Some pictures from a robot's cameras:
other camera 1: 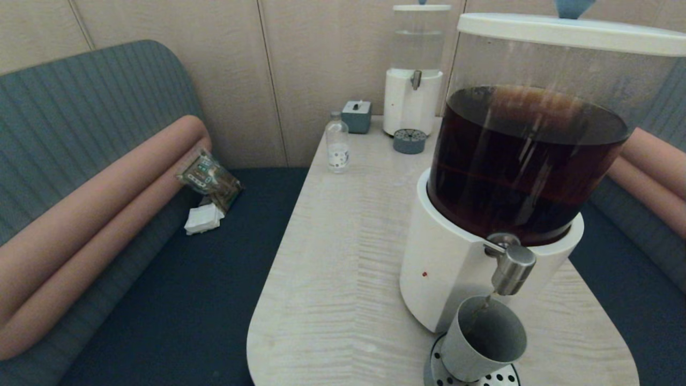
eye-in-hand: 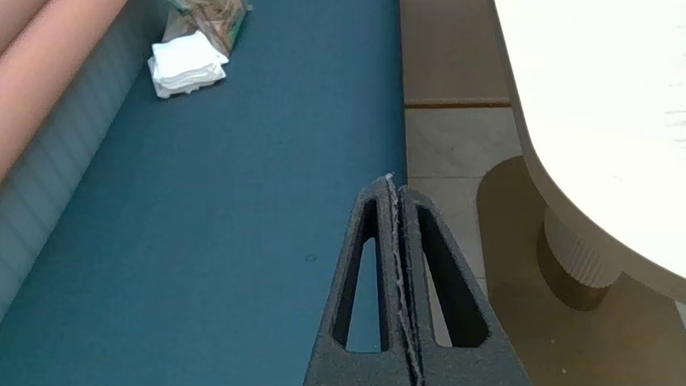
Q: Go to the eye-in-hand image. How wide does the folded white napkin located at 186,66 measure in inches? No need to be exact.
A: 6
